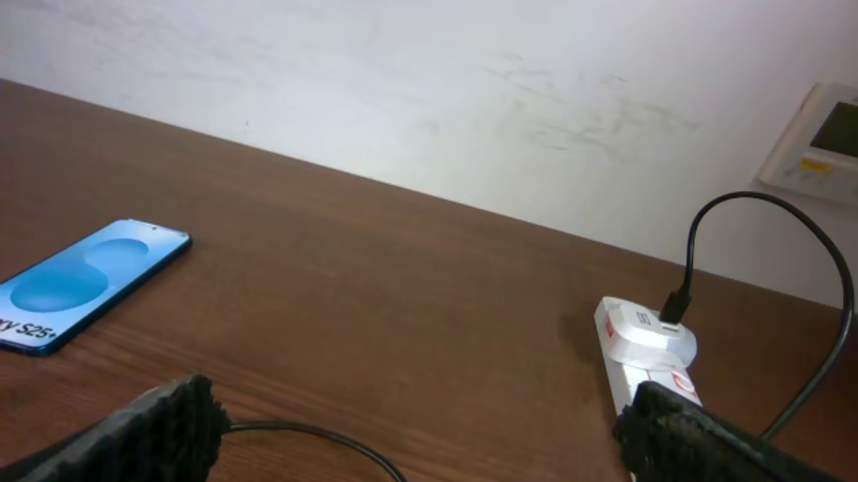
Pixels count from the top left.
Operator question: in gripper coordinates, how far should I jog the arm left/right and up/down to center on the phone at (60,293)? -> 10.3 inches left and 3.6 inches down
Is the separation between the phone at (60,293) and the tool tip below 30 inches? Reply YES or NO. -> YES
